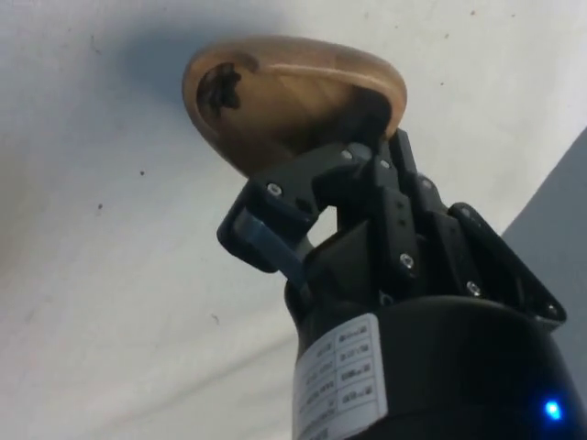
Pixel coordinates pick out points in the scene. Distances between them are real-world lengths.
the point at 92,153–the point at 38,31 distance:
6.5 cm
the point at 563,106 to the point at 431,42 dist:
17.4 cm
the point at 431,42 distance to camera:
33.3 cm
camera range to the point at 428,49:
33.6 cm
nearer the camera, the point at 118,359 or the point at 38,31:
The point at 38,31
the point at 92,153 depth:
27.6 cm
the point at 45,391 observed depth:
38.6 cm
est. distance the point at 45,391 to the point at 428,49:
33.7 cm
